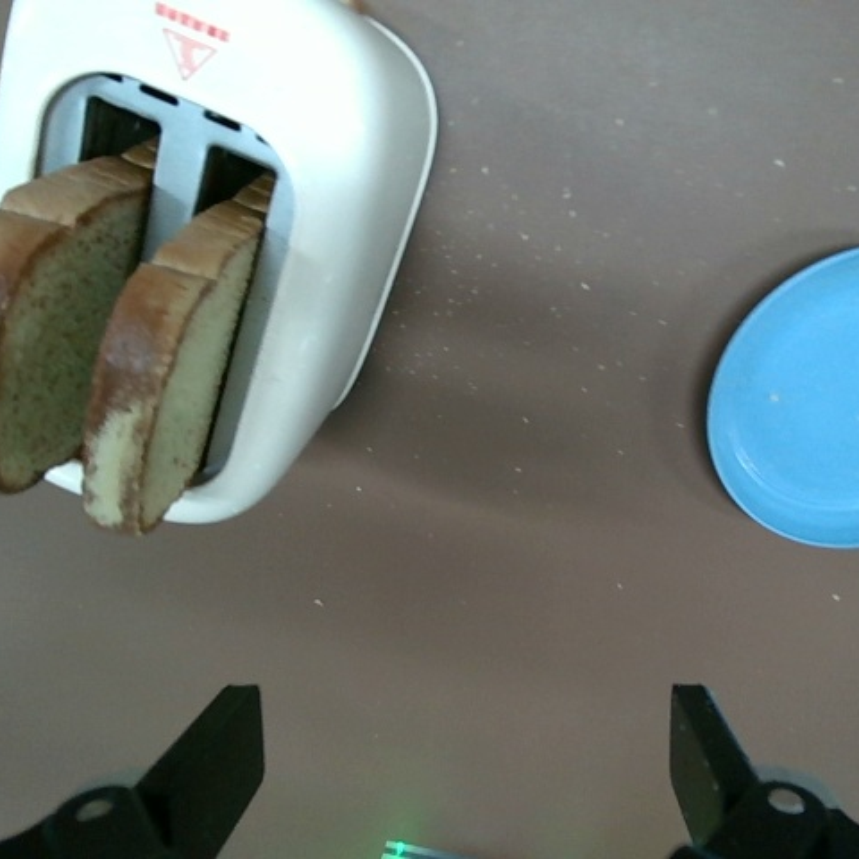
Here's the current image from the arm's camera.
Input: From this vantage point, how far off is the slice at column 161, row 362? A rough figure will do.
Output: 0.19 m
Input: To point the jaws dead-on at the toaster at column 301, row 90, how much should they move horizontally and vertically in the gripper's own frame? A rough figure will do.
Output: Left: 0.06 m, then up: 0.17 m
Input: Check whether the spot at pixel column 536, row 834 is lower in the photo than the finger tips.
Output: Yes
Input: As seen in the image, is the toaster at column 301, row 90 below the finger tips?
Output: No
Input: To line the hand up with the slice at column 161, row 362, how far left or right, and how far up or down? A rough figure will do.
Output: Left: 0.09 m, then up: 0.08 m
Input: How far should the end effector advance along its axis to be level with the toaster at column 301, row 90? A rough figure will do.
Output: 0.08 m
